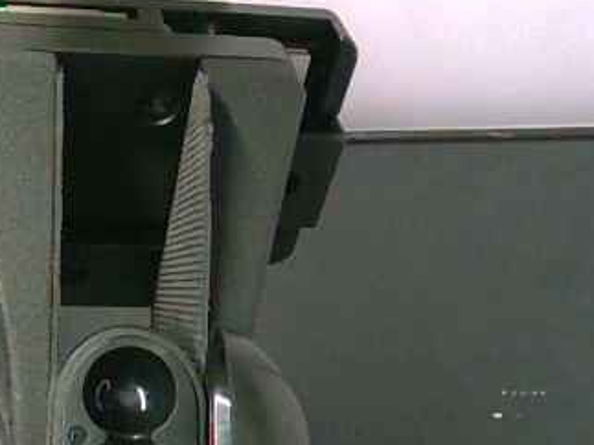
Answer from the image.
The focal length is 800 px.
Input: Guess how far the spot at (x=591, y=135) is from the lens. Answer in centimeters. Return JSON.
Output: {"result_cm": 81.5}
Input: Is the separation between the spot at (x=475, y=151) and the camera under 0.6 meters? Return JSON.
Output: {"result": false}
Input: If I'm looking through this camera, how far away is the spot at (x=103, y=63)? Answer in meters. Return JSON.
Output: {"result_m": 0.144}
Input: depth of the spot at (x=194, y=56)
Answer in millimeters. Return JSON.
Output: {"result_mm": 149}
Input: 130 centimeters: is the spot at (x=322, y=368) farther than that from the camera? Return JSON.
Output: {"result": false}
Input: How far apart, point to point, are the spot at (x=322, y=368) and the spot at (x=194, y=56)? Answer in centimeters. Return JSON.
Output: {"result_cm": 43.5}
